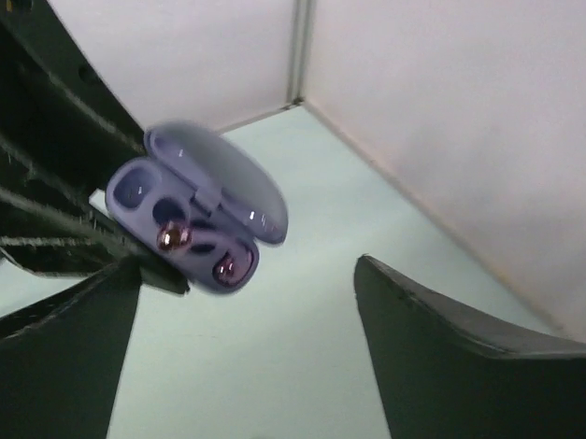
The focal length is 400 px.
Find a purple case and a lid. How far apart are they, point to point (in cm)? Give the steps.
Purple case: pixel (193, 198), depth: about 14.2 cm
Lid: pixel (237, 191), depth: about 13.4 cm
Gap in the image plane: about 1.6 cm
Depth gap = 14.2 - 13.4 = 0.8 cm
Distance = sqrt(gap in the image plane^2 + depth gap^2) = sqrt(1.6^2 + 0.8^2) = 1.8 cm
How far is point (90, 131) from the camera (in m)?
0.154
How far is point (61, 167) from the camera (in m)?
0.151
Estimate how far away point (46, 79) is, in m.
0.146
